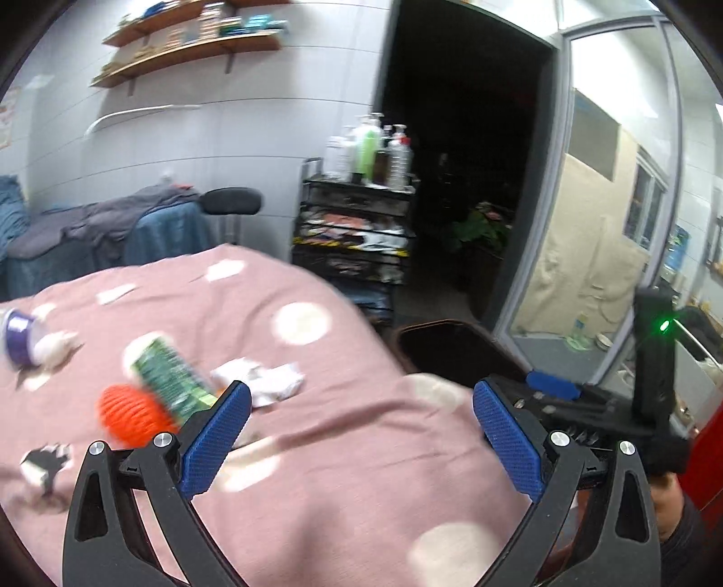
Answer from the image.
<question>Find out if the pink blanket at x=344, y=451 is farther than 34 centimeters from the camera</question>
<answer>no</answer>
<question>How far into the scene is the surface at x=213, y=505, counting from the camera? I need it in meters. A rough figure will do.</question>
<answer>About 0.13 meters from the camera.</answer>
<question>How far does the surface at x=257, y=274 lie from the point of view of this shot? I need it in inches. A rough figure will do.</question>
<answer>The surface at x=257, y=274 sits about 15 inches away.</answer>
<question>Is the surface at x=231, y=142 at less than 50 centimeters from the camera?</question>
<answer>no</answer>
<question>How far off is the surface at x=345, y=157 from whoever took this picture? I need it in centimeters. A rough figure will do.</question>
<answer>It's about 85 centimeters away.</answer>
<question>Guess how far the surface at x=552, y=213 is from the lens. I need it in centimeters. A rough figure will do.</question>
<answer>Its depth is about 126 centimeters.</answer>
